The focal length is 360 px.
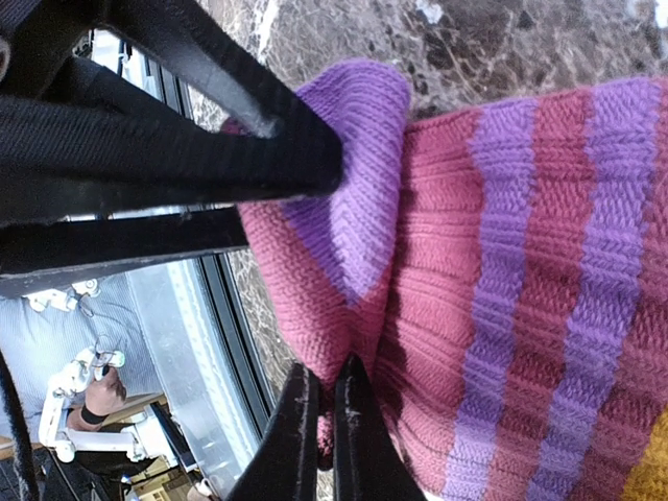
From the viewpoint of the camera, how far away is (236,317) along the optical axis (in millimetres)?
186

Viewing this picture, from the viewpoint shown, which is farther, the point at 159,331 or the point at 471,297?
the point at 159,331

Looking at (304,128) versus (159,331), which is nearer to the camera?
(304,128)

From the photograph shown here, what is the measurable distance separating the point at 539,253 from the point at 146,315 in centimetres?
52.5

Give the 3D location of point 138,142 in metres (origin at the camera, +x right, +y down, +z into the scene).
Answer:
(-0.026, -0.015, 0.044)

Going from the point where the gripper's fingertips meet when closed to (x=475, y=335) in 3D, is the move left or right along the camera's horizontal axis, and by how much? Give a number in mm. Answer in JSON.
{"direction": "right", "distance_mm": 26}

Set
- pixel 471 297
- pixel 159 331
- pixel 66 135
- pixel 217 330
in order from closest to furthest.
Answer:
pixel 66 135 < pixel 471 297 < pixel 217 330 < pixel 159 331

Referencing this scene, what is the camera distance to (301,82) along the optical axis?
0.323 ft

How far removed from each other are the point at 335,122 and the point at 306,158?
1.1 cm

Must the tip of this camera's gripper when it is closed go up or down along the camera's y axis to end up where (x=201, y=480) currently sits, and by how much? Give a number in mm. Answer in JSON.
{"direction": "down", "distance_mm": 407}

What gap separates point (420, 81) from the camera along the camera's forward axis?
2.71 inches

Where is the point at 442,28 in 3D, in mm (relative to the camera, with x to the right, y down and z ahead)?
(24, -45, 61)

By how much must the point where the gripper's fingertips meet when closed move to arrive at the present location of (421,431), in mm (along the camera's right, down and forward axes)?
(21, 10, -10)

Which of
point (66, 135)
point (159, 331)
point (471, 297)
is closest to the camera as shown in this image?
point (66, 135)

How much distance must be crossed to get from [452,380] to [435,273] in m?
0.02

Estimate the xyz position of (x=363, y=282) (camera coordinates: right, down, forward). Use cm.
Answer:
(0.8, 0.6, 7.2)

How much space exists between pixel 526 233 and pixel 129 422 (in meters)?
1.07

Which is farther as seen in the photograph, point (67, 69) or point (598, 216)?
point (67, 69)

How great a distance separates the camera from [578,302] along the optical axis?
0.04 m

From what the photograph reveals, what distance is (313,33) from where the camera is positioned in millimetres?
89

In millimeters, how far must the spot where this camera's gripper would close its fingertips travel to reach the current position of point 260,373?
109

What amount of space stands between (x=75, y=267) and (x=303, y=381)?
0.170 ft

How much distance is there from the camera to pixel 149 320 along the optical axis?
0.45m

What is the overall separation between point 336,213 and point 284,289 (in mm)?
19

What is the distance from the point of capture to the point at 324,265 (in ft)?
0.24

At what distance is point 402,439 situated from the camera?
0.07 m

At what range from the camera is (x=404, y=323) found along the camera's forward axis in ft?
0.24
